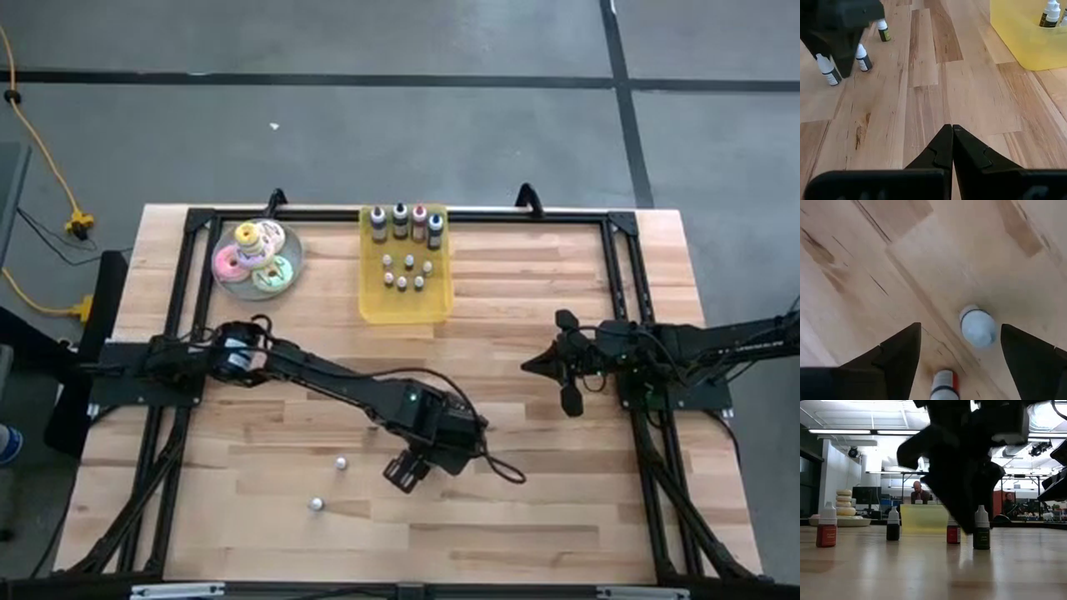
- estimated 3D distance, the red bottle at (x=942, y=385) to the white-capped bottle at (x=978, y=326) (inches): 2.1
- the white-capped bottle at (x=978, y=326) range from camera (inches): 3.1
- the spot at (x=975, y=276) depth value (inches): 4.7
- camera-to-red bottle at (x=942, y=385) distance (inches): 4.4
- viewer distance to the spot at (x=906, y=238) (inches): 4.9
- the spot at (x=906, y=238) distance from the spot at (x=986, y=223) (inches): 2.2
